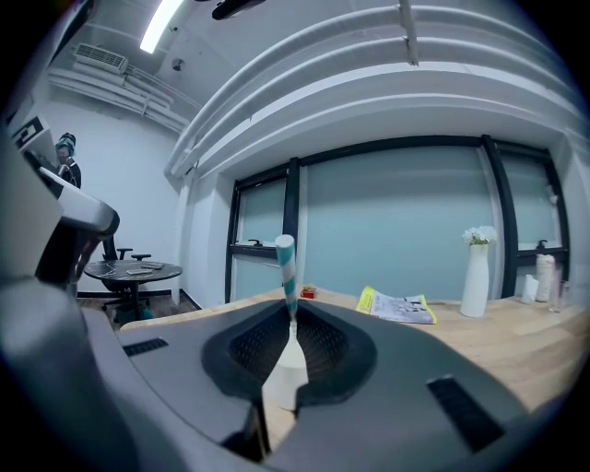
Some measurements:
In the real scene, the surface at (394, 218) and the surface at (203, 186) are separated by 220.7 cm, point to point.
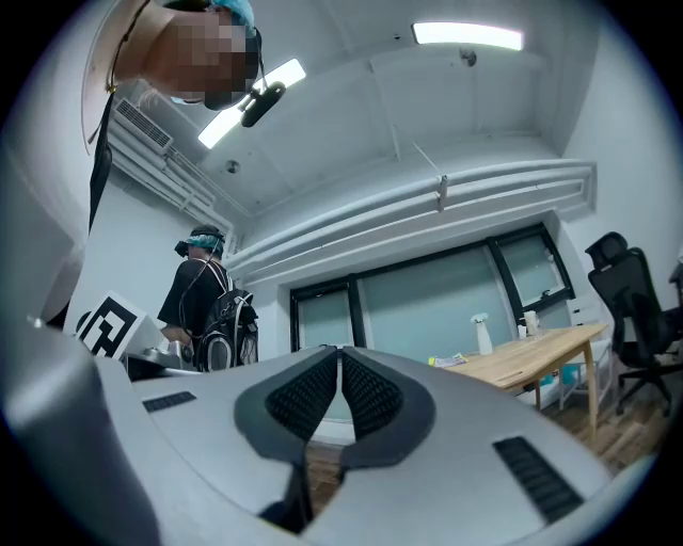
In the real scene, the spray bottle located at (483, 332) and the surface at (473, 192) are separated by 114.1 cm, point to point.
